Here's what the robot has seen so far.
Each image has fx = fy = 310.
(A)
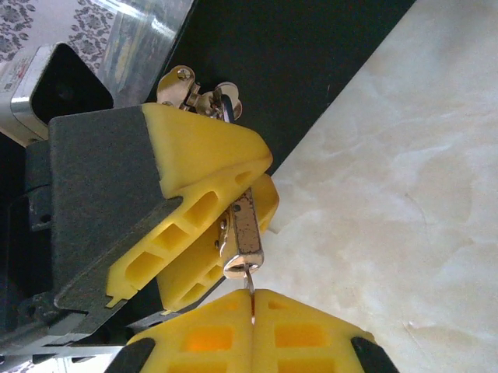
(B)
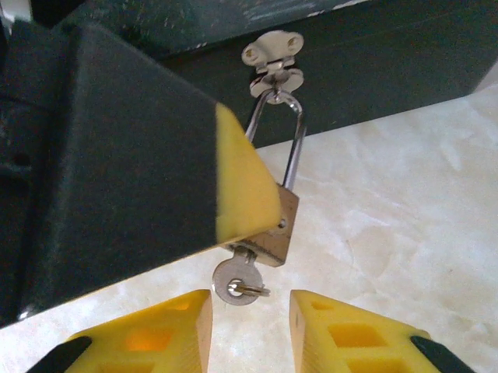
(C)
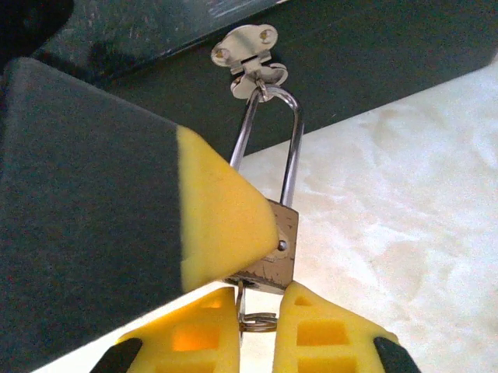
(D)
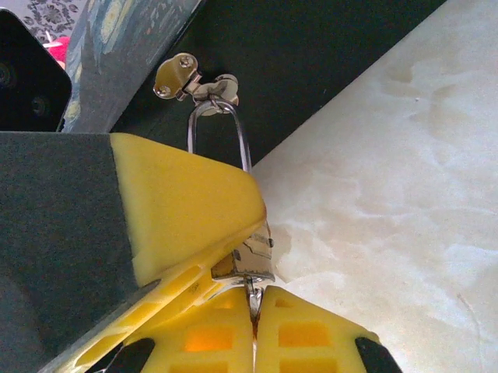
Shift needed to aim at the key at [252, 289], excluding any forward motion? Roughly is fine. 0 cm to the right, 1 cm up
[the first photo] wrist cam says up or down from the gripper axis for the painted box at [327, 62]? Up
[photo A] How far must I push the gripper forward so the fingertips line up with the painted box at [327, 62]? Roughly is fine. 8 cm
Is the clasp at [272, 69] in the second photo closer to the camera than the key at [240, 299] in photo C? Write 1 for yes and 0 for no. 0
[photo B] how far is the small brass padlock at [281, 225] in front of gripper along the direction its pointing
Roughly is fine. 2 cm
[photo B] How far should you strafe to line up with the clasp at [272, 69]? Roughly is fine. 1 cm to the right
